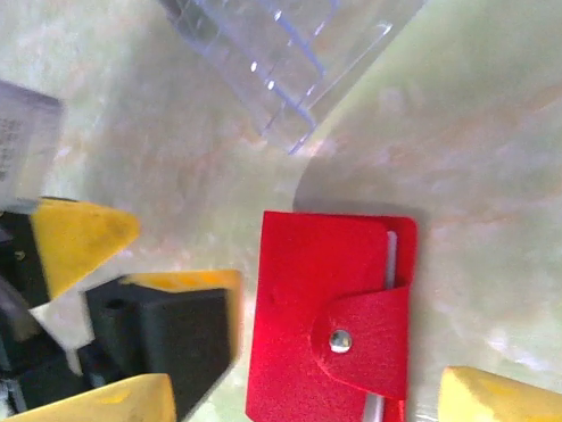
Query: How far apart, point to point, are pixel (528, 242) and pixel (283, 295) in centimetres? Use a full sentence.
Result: distance from pixel (528, 242) to pixel (283, 295) is roughly 11.1 cm
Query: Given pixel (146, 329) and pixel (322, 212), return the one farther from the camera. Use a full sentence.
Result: Of pixel (146, 329) and pixel (322, 212), the one sitting further away is pixel (322, 212).
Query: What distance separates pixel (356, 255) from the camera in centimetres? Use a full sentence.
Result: Pixel (356, 255) appears at a camera distance of 19.3 cm.
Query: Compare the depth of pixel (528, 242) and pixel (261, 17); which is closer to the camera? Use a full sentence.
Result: Weighing pixel (528, 242) against pixel (261, 17) for camera distance, the nearer is pixel (528, 242).
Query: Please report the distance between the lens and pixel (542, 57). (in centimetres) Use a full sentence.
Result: Judging by eye, pixel (542, 57) is 17.3 cm from the camera.
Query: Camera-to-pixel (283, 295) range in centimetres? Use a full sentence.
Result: The distance from the camera to pixel (283, 295) is 21.7 cm.
